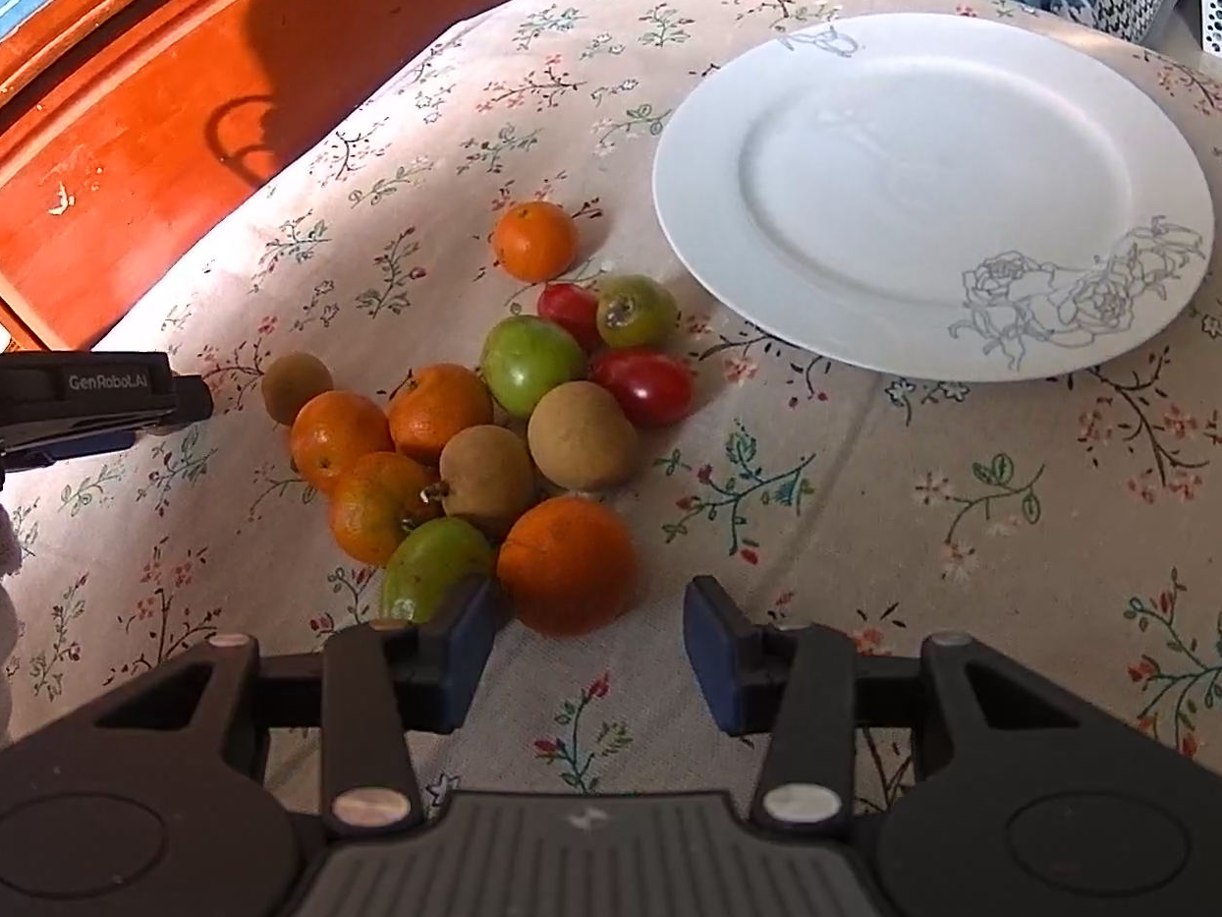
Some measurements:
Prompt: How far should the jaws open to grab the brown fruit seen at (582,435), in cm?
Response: ~2.6 centimeters.

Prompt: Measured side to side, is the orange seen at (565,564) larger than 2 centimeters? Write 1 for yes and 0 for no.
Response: 1

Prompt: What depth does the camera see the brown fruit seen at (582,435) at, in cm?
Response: ~18.8 centimeters.

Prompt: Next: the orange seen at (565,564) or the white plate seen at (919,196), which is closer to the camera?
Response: The orange.

